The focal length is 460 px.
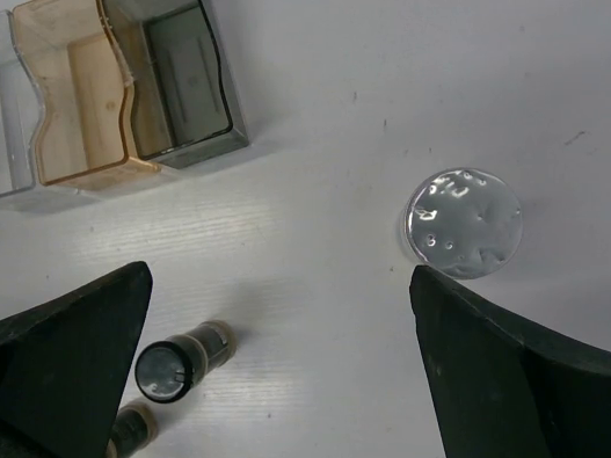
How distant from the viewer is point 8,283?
16.88 inches

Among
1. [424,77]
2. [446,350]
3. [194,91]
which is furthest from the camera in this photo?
[194,91]

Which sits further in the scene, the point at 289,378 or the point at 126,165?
the point at 289,378

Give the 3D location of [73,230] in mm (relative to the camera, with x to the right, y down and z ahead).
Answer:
(-219, 1, 422)

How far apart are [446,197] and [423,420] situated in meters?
0.222

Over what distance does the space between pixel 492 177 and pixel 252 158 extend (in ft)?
0.739

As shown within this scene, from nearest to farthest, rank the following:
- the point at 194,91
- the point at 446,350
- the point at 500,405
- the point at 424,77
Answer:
the point at 500,405, the point at 446,350, the point at 424,77, the point at 194,91

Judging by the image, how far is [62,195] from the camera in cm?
42.6

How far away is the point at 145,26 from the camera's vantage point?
0.420m

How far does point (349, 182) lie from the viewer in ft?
1.281

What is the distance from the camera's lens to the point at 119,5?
384 millimetres

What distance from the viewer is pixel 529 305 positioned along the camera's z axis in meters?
0.366

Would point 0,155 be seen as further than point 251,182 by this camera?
Yes

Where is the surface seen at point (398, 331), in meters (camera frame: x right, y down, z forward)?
(0.076, 0.084, 0.379)

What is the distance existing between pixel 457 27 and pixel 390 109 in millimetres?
90

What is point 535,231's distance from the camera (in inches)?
14.50

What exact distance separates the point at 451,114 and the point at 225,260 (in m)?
0.230

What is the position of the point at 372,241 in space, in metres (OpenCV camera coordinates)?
(0.056, 0.011, 0.385)

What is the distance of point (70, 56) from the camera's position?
433 mm

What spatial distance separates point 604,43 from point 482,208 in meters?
0.249

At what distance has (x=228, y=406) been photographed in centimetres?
39.5

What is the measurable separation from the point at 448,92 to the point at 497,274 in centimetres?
15.6

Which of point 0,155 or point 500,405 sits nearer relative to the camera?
point 500,405
